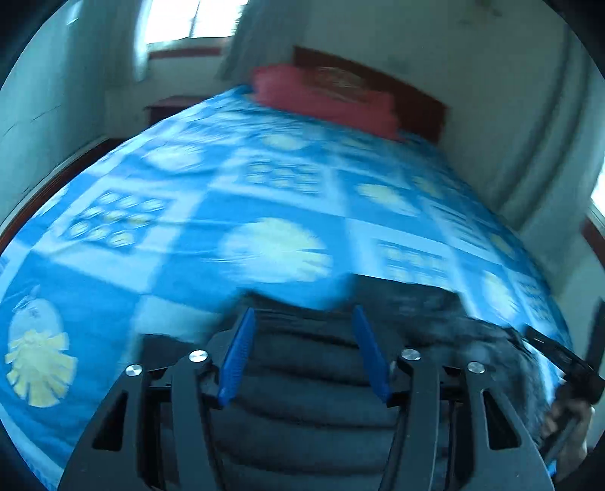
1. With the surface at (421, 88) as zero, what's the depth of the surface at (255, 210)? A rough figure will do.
-856 millimetres
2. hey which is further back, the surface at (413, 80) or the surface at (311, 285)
the surface at (413, 80)
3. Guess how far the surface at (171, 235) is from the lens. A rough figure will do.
273 millimetres
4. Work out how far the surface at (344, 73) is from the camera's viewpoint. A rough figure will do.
1030 millimetres
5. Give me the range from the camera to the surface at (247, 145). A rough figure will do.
547 millimetres
